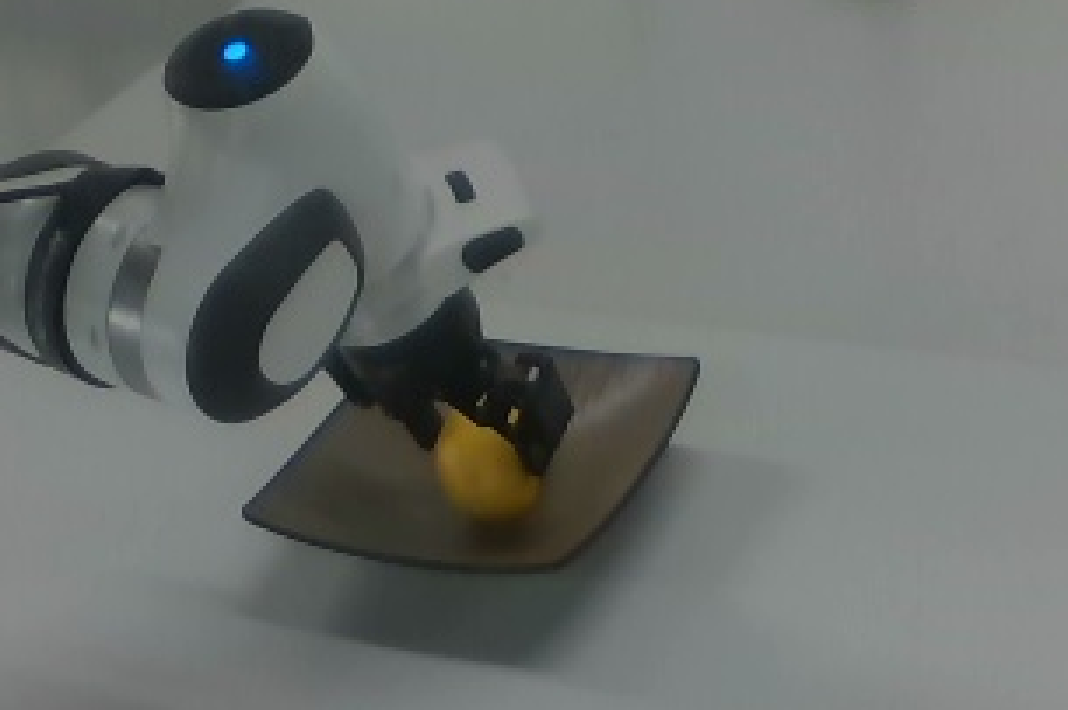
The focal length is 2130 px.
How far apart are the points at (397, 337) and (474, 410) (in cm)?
8.7
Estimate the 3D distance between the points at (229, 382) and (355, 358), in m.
0.163
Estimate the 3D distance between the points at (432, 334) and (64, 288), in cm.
20.4
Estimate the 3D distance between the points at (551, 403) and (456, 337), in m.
0.072
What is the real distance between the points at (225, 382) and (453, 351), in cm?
18.8
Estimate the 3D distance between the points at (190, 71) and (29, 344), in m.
0.151
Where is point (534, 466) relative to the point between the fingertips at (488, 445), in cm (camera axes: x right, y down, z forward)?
2.5, 1.1, -3.3
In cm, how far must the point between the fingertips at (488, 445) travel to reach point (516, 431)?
6.9
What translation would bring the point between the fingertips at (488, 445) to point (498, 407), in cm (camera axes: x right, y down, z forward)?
0.4, -2.2, -7.2
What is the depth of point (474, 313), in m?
1.097
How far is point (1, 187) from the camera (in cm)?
96.2
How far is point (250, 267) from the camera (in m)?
0.919
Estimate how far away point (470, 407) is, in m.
1.131
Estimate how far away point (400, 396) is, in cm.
115.5
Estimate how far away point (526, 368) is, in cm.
110.4
